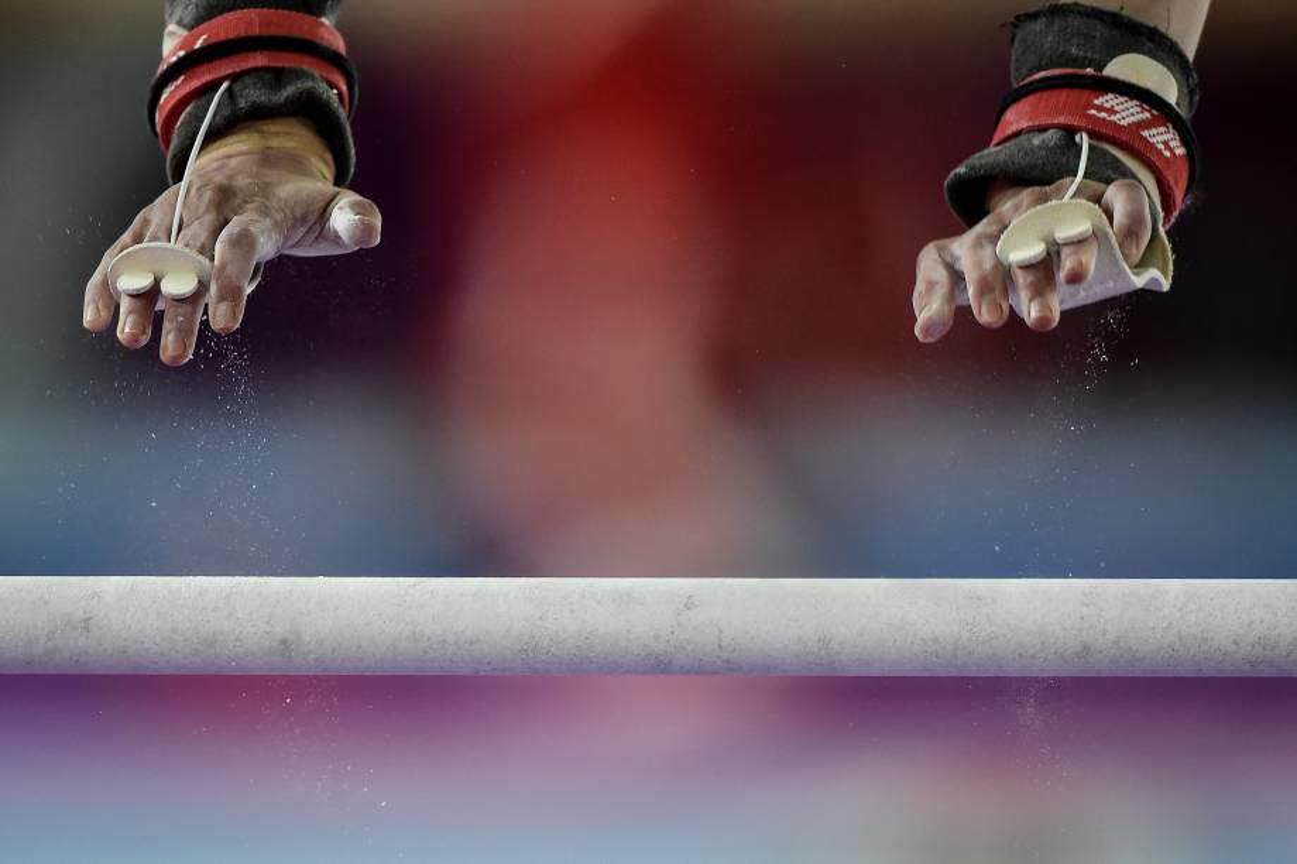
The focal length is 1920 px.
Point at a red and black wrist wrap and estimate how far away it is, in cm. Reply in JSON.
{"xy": [244, 57], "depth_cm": 78.2}
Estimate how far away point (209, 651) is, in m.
0.776
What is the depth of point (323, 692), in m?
0.987
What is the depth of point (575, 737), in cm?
98.4
